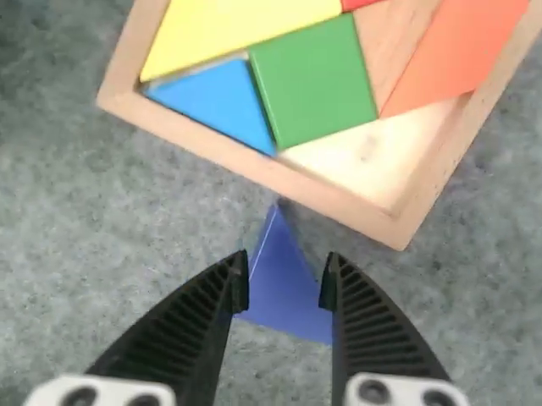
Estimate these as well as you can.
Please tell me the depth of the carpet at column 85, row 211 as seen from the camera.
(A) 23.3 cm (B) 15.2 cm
B
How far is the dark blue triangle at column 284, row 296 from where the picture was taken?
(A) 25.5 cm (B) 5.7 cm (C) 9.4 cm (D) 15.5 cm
D
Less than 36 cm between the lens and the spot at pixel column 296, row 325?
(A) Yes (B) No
A
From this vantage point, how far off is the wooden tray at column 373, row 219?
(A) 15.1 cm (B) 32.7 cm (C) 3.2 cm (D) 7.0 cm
A
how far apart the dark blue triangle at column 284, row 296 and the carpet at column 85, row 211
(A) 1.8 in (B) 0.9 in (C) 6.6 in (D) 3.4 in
D
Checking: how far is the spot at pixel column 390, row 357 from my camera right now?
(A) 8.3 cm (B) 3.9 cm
A
